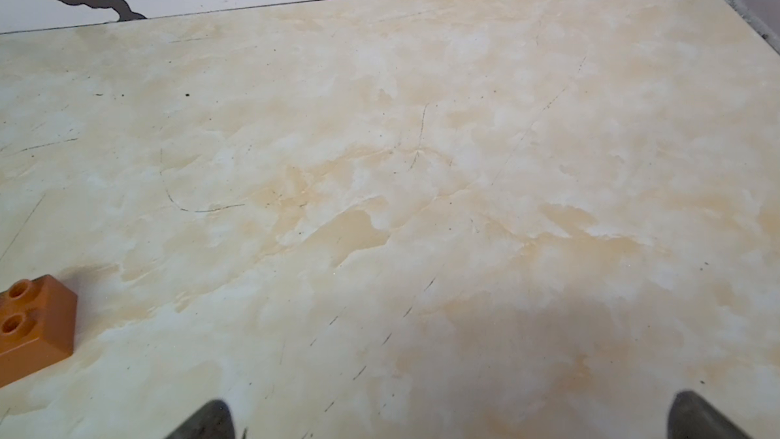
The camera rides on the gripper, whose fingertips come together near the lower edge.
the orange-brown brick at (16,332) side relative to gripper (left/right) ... left
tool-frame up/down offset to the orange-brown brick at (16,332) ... 4.8 centimeters down
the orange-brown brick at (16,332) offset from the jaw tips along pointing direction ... 6.8 centimeters
